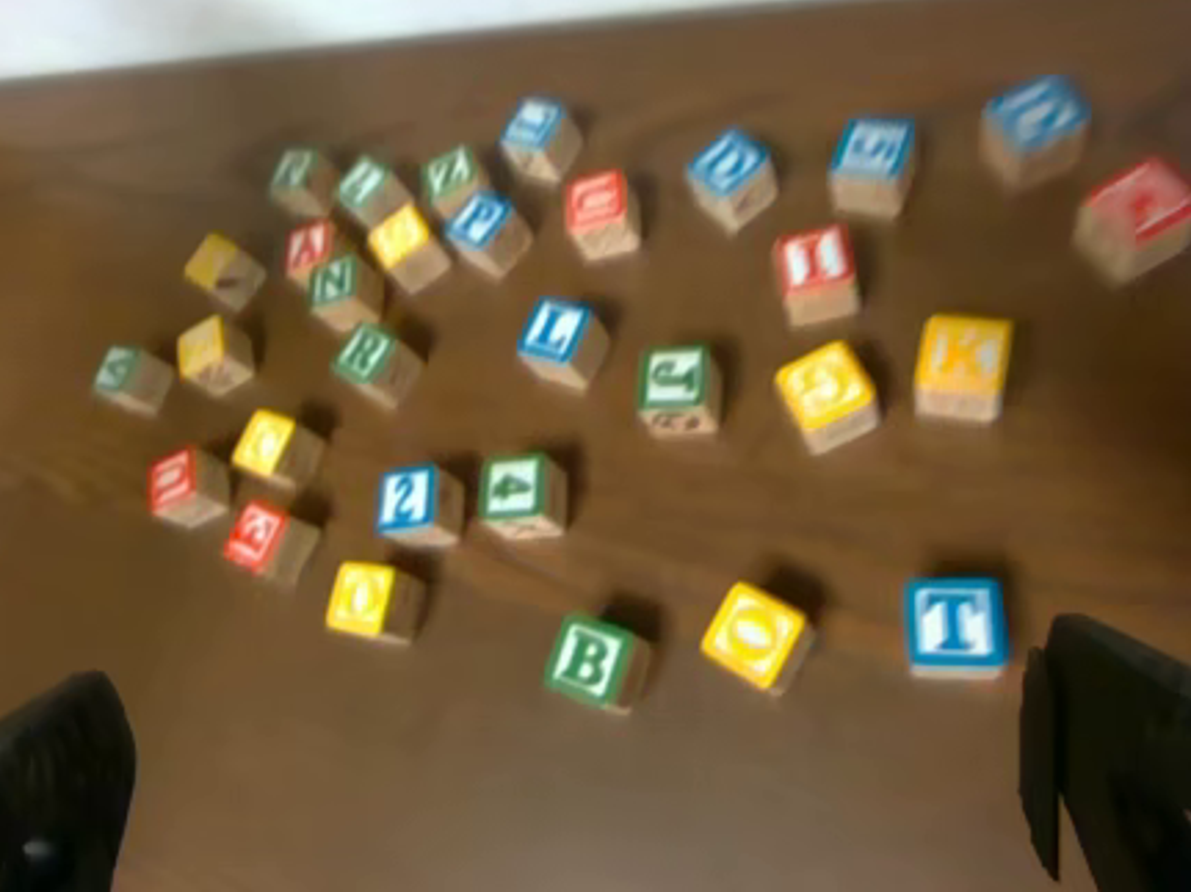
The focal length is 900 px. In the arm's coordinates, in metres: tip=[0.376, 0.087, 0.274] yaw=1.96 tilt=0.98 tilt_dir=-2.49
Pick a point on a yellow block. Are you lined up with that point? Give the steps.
Yellow block: pixel (755, 631)
Where the gripper would land if it went straight down: (832, 839)
Error right in the picture ≈ -0.015 m
Error up in the picture ≈ 0.069 m
Picture right, in the arm's axes = (cos(yaw), sin(yaw)) = (cos(1.96), sin(1.96)) = (-0.379, 0.925)
Picture up, in the arm's axes = (-sin(yaw), cos(yaw)) = (-0.925, -0.379)
Move = error right × picture right + error up × picture up = -0.015 × (-0.379, 0.925) + 0.069 × (-0.925, -0.379) = (-0.058, -0.040) m
Target = tip + move = (0.376, 0.087) + (-0.058, -0.040) = (0.318, 0.047) m
Distance to move = √((-0.058)² + (-0.040)²) = 0.070 m
Lined up (within 0.02 m)? 0.070 ≥ 0.02, so no
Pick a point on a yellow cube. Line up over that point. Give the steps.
Yellow cube: pixel (963, 354)
Where the gripper would land if it went straight down: (832, 839)
Error right in the picture ≈ 0.076 m
Error up in the picture ≈ 0.165 m
Picture right, in the arm's axes = (cos(yaw), sin(yaw)) = (cos(1.96), sin(1.96)) = (-0.379, 0.925)
Picture up, in the arm's axes = (-sin(yaw), cos(yaw)) = (-0.925, -0.379)
Move = error right × picture right + error up × picture up = 0.076 × (-0.379, 0.925) + 0.165 × (-0.925, -0.379) = (-0.181, 0.008) m
Target = tip + move = (0.376, 0.087) + (-0.181, 0.008) = (0.195, 0.095) m
Distance to move = √((-0.181)² + 0.008²) = 0.181 m
Already lined up (within 0.02 m)? 0.181 ≥ 0.02, so no
